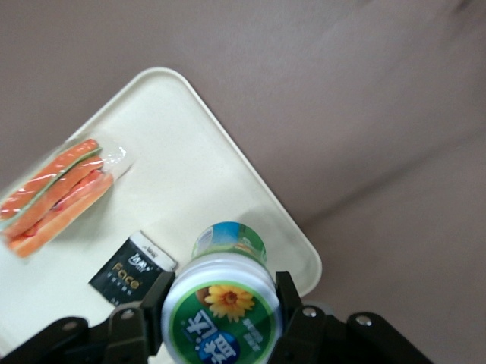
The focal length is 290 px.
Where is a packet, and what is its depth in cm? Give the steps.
Location: (132, 271)
Opposite edges: (108, 301), (158, 246)
Size in pixels = sqrt((158 - 108)^2 + (301 - 246)^2) = 74 px
Actual size: about 7.5 cm
Distance = focal length * actual size / size in pixels = 290 * 7.5 / 74 = 29.4 cm
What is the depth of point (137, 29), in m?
0.272
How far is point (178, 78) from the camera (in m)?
0.273
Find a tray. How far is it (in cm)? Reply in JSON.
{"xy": [197, 159], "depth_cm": 28.9}
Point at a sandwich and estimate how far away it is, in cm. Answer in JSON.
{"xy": [53, 197], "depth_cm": 24.0}
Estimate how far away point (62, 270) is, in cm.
32.9
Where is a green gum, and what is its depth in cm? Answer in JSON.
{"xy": [224, 302], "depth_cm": 12.2}
